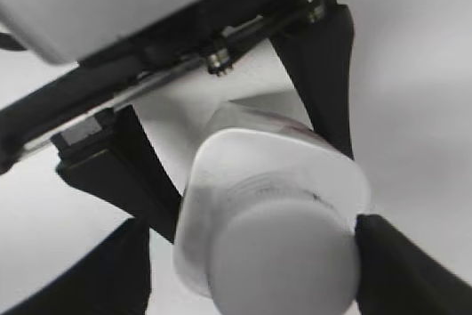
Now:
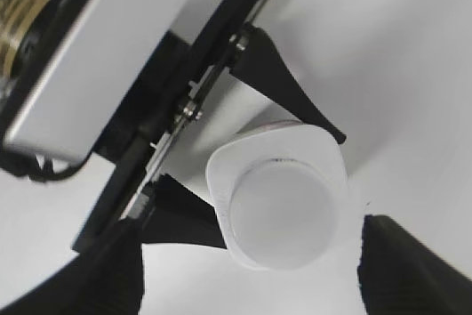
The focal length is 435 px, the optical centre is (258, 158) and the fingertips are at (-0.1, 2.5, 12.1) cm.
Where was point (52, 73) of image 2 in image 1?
out of view
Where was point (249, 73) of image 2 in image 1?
[303, 53]
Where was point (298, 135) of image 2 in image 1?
[333, 166]
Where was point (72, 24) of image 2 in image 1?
out of view
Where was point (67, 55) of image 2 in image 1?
out of view
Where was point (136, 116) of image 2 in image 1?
[156, 34]
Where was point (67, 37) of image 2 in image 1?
out of view
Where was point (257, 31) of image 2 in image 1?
[340, 10]
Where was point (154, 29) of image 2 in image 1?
out of view
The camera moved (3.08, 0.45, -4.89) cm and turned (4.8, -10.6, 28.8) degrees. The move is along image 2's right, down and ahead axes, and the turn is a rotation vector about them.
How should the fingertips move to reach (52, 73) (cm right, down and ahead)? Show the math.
In image 1: out of view, so can't triangulate
Depth by eye: about 12.1 cm
Right of the camera = (x - centre x) * depth / focal length = (52 - 258) * 12.1 / 435 = -5.7 cm
Down from the camera = (y - centre y) * depth / focal length = (73 - 158) * 12.1 / 435 = -2.4 cm
Offset = (right, down, depth) - fingertips = (-5.7, -2.4, 12.1) - (-0.1, 2.5, 12.1) = (-5.6, -4.9, 0.0) cm
Is that point where the fingertips would close? no
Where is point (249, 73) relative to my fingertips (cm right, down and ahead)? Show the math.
In image 1: (303, 53)
Lens distortion: small
Without the rotation = (303, 53) rotated by (-4.8, 10.6, -28.8) degrees = (333, 59)
Shift in x = 333 - 249 = 84 px
Pixels from centre = 333 - 258 = 75 px
Depth = (focal length * move right - pixels from centre * move ahead) / shift = (435 * 3.08 - 75 * (-4.89)) / 84 = (1339.8 - (-366.75)) / 84 = 1706.55 / 84 = 20.3 cm
Right of the camera = (x - centre x) * depth / focal length = (249 - 258) * 20.3 / 435 = -0.4 cm
Down from the camera = (y - centre y) * depth / focal length = (73 - 158) * 20.3 / 435 = -4.0 cm
Offset = (right, down, depth) - fingertips = (-0.4, -4.0, 20.3) - (-0.1, 2.5, 12.1) = (-0.3, -6.5, 8.2) cm
Is that point where the fingertips would close? no
